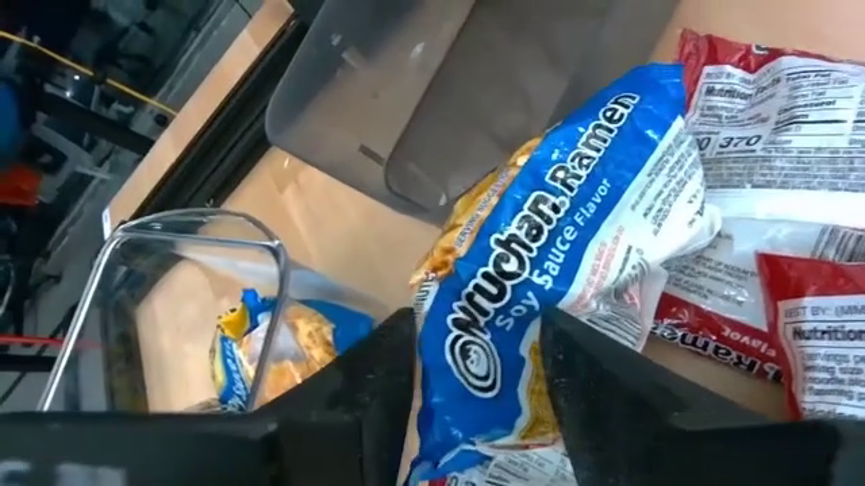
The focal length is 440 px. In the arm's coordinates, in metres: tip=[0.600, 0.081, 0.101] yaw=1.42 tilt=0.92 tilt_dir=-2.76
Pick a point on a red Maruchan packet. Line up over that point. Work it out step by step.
Red Maruchan packet: pixel (808, 304)
Going straight down, the gripper lands at: (476, 323)
Gap right in the image ~ 0.072 m
Gap up in the image ~ 0.007 m
Image right, in the arm's axes = (cos(yaw), sin(yaw)) = (cos(1.42), sin(1.42)) = (0.150, 0.989)
Image up, in the arm's axes = (-sin(yaw), cos(yaw)) = (-0.989, 0.150)
Move = gap right * image right + gap up * image up = 0.072 * (0.150, 0.989) + 0.007 * (-0.989, 0.150) = (0.004, 0.072) m
New position = tip + move = (0.600, 0.081) + (0.004, 0.072) = (0.604, 0.153) m
Length of the move = sqrt(0.004**2 + 0.072**2) = 0.072 m
Lined up to begin with (within 0.02 m)? 0.072 >= 0.02, so no
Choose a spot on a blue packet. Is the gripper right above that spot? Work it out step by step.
Blue packet: pixel (572, 222)
Going straight down, the gripper lands at: (476, 323)
Gap right in the image ~ 0.025 m
Gap up in the image ~ 0.025 m
Image right, in the arm's axes = (cos(yaw), sin(yaw)) = (cos(1.42), sin(1.42)) = (0.150, 0.989)
Image up, in the arm's axes = (-sin(yaw), cos(yaw)) = (-0.989, 0.150)
Move = gap right * image right + gap up * image up = 0.025 * (0.150, 0.989) + 0.025 * (-0.989, 0.150) = (-0.021, 0.028) m
New position = tip + move = (0.600, 0.081) + (-0.021, 0.028) = (0.579, 0.109) m
Length of the move = sqrt((-0.021)**2 + 0.028**2) = 0.035 m
Lined up (within 0.02 m)? 0.035 >= 0.02, so no
